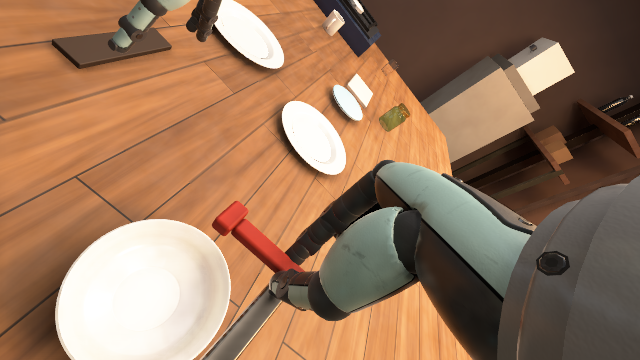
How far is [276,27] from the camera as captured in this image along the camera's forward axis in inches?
39.72

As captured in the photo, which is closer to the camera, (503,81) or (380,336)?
(380,336)

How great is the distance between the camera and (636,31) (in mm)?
2892

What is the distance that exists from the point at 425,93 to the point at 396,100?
8.052 ft

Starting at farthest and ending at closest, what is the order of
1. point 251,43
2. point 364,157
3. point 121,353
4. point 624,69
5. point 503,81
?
point 624,69 → point 503,81 → point 364,157 → point 251,43 → point 121,353

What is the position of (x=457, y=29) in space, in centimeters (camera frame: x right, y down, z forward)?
(175.0, -191.6, 335.3)

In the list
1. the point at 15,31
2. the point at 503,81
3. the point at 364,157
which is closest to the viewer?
the point at 15,31

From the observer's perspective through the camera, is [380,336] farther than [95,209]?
Yes

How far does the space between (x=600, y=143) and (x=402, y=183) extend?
4.936 metres

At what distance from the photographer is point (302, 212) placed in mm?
633

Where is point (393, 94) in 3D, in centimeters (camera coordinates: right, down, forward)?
(50.1, -58.3, 179.6)

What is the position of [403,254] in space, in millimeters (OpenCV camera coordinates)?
(24, 21, 74)

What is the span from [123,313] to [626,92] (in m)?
5.043

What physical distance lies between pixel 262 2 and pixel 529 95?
3.132 m

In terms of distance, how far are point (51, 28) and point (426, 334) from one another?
1.063m

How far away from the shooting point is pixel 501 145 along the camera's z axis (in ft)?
12.972

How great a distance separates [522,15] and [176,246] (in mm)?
4267

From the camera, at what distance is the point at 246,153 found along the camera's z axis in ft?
1.955

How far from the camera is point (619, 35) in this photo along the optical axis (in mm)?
2948

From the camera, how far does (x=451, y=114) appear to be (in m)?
3.224

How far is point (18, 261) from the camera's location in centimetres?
28.7

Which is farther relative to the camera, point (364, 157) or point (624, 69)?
point (624, 69)

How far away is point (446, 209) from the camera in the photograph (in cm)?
7.0
